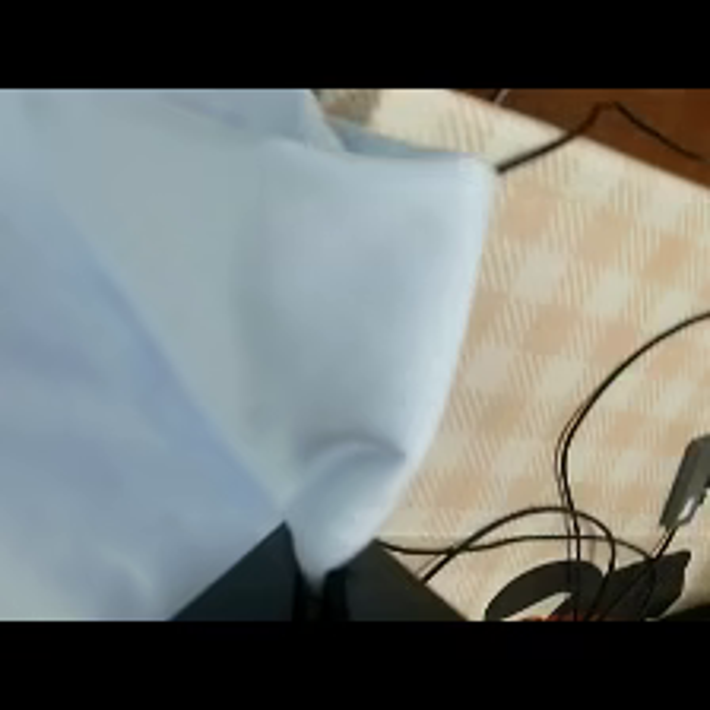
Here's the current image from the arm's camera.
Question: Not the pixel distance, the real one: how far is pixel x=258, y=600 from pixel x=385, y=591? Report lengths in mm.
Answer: 25 mm

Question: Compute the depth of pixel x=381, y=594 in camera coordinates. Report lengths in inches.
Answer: 5.6 in

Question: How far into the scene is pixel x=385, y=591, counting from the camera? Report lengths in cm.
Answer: 14.3 cm

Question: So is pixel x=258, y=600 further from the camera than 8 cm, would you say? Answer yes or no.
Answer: yes

